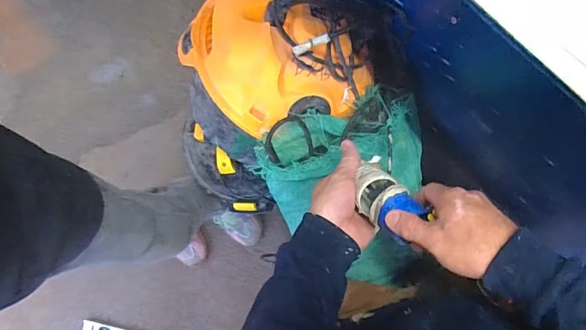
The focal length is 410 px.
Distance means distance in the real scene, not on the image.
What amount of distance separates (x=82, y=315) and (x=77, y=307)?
0.095ft

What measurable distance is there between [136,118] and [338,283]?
1.20 m

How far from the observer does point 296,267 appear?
38.5 cm

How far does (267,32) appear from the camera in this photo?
0.58 metres

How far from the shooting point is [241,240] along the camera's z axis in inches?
51.44

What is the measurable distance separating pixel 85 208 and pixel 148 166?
2.083ft

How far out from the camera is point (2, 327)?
4.364 ft

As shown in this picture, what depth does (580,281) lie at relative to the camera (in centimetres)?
26.4

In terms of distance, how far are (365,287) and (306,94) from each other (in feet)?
1.00

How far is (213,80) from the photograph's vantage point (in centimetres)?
63.1

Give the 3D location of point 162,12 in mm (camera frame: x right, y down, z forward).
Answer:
(-425, -503, 1459)

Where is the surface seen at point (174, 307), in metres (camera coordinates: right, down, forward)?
(-0.376, 0.458, 1.350)

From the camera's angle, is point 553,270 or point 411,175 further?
point 411,175

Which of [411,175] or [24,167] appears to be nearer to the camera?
[24,167]

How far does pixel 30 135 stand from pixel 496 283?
4.635ft

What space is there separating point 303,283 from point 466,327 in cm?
14.8

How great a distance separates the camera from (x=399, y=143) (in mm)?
678

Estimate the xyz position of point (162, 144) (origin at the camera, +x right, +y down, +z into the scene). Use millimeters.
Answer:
(-403, -60, 1354)

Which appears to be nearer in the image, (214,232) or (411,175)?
(411,175)

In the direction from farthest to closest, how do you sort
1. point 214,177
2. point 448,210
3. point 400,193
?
point 214,177, point 400,193, point 448,210

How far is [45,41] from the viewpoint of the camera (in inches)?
55.46

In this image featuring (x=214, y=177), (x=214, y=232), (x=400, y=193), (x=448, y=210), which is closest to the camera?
(x=448, y=210)

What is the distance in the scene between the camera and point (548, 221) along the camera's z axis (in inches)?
25.53
